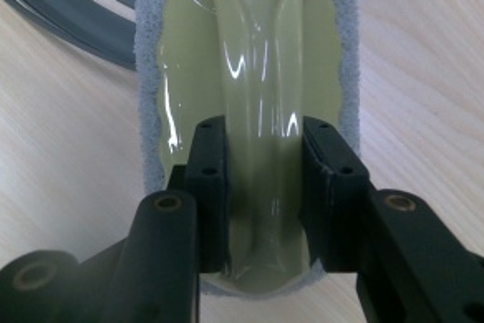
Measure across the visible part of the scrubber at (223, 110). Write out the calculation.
Physical size: about 8.4 cm
Opposite edges: (140, 110), (357, 110)
Size in the image = 357 - 140 = 217 px
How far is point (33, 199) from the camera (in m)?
0.237
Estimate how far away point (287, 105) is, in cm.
9.4
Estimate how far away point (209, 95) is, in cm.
11.7
